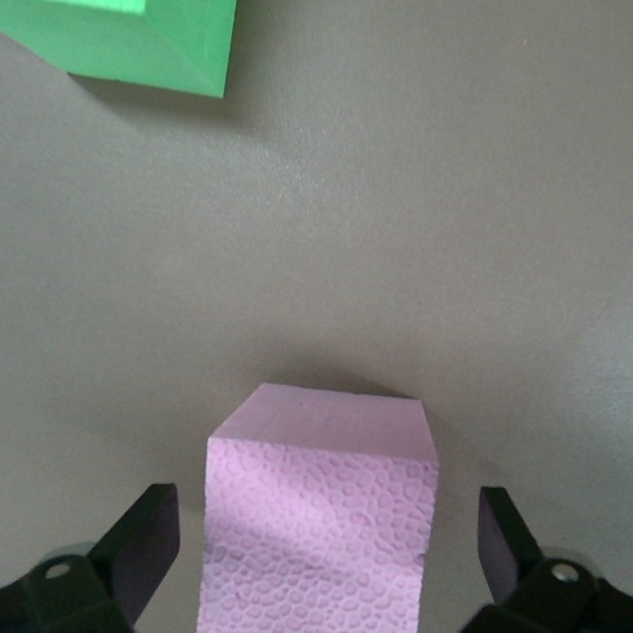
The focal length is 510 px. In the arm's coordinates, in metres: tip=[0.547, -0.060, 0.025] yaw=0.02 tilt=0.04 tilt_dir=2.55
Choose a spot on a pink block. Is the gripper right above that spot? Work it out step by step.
Pink block: pixel (322, 478)
Spot straight below the gripper: (328, 515)
Gap right in the image ≈ 0.001 m
Gap up in the image ≈ 0.024 m
Image right, in the arm's axes = (cos(yaw), sin(yaw)) = (cos(0.02), sin(0.02)) = (1.000, 0.020)
Image up, in the arm's axes = (-sin(yaw), cos(yaw)) = (-0.020, 1.000)
Move = gap right × image right + gap up × image up = 0.001 × (1.000, 0.020) + 0.024 × (-0.020, 1.000) = (0.001, 0.024) m
Target = tip + move = (0.547, -0.060) + (0.001, 0.024) = (0.548, -0.036) m
Distance to move = √(0.001² + 0.024²) = 0.024 m
Lined up (within 0.02 m)? 0.024 ≥ 0.02, so no
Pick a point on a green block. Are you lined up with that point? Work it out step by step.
Green block: pixel (169, 45)
Spot straight below the gripper: (328, 515)
Gap right in the image ≈ -0.039 m
Gap up in the image ≈ 0.141 m
Image right, in the arm's axes = (cos(yaw), sin(yaw)) = (cos(0.02), sin(0.02)) = (1.000, 0.020)
Image up, in the arm's axes = (-sin(yaw), cos(yaw)) = (-0.020, 1.000)
Move = gap right × image right + gap up × image up = -0.039 × (1.000, 0.020) + 0.141 × (-0.020, 1.000) = (-0.042, 0.140) m
Target = tip + move = (0.547, -0.060) + (-0.042, 0.140) = (0.505, 0.080) m
Distance to move = √((-0.042)² + 0.140²) = 0.146 m
Lined up (within 0.02 m)? 0.146 ≥ 0.02, so no
